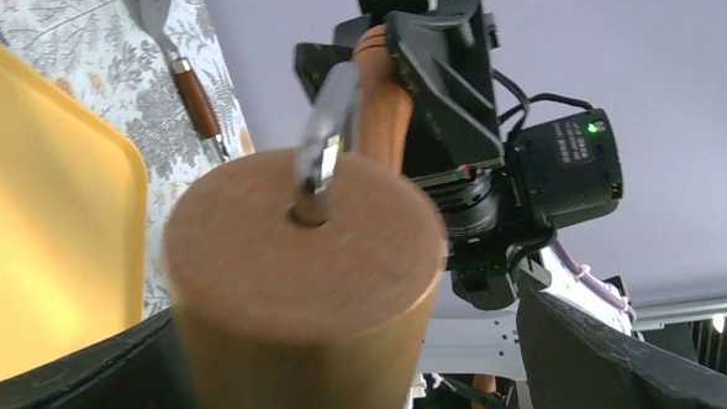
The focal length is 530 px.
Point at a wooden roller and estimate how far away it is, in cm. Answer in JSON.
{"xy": [305, 299], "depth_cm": 6.5}
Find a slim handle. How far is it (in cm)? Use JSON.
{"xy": [385, 114], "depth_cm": 16.9}
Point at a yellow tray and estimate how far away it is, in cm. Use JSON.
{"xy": [0, 181], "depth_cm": 32.8}
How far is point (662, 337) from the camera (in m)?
0.99
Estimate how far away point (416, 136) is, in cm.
23.6
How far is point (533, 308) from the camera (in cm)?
13.4
